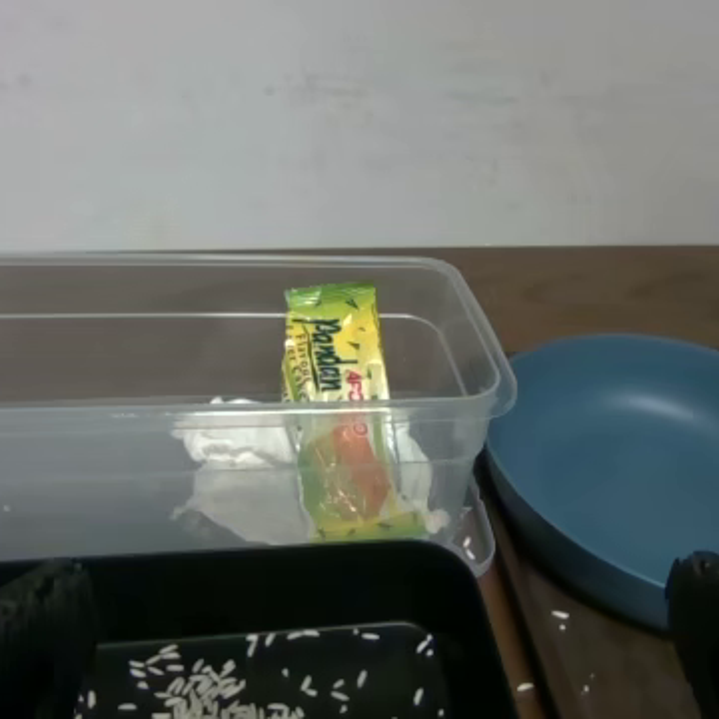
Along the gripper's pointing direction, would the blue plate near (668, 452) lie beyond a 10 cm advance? Yes
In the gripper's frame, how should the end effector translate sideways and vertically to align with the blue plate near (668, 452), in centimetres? Right by 16.8 cm; down by 14.0 cm
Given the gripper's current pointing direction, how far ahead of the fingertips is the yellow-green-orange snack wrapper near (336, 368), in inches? 8.3 in
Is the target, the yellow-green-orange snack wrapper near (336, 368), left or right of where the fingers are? Left
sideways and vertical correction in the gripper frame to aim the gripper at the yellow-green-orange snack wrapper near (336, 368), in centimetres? Left by 2.0 cm; down by 7.0 cm
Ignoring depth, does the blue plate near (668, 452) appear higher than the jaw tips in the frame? Yes
